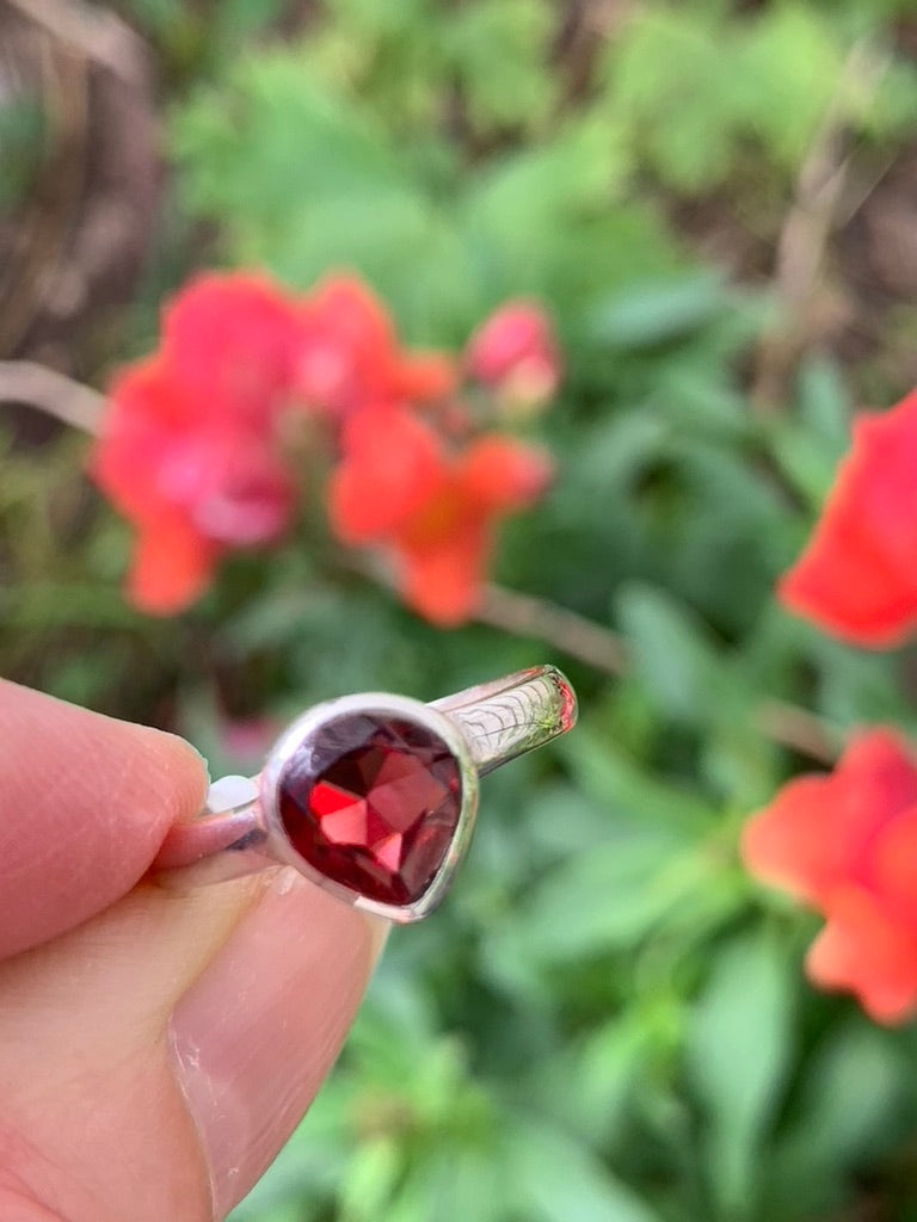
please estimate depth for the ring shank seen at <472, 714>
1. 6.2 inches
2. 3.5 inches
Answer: 2
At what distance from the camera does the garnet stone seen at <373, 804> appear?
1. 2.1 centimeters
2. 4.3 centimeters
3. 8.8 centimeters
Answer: 3
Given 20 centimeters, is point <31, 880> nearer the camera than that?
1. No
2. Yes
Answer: 2
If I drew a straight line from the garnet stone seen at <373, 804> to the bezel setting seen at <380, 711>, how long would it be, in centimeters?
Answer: 0.5 centimeters.
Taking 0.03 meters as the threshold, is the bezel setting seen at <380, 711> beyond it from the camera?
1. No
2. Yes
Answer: 2
